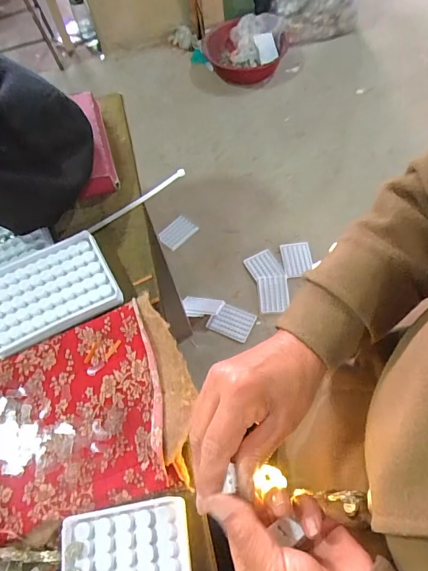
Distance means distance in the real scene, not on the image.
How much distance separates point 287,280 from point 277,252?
104 mm

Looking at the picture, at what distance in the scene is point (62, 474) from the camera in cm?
31.6

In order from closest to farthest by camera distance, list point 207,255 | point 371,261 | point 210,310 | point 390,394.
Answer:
point 390,394
point 371,261
point 210,310
point 207,255

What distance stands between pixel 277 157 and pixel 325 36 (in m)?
0.736

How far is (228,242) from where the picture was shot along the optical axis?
1.291 meters

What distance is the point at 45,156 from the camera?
1.400 feet

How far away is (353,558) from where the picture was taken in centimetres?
22.7

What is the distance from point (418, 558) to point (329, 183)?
4.486ft

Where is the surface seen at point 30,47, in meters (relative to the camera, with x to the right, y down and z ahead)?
(-0.836, -1.086, 1.876)

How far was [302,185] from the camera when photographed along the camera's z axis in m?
1.393

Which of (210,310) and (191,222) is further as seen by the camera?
(191,222)

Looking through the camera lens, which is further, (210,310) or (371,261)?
(210,310)

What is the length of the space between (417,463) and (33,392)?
0.318 m

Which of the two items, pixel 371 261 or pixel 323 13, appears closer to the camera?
pixel 371 261

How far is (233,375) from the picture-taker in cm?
26.0

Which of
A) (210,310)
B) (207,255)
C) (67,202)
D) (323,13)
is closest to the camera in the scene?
(67,202)

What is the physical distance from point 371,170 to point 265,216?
1.564ft

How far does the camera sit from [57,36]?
180.1cm

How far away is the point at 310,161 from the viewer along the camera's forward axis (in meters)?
1.448

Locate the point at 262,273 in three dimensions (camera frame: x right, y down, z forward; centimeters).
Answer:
(15.1, -3.4, 119.0)

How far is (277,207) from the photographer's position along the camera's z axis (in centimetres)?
135.3

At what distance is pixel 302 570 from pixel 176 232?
1152mm

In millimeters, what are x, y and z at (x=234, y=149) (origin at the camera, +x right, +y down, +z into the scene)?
(78, -509, 1483)
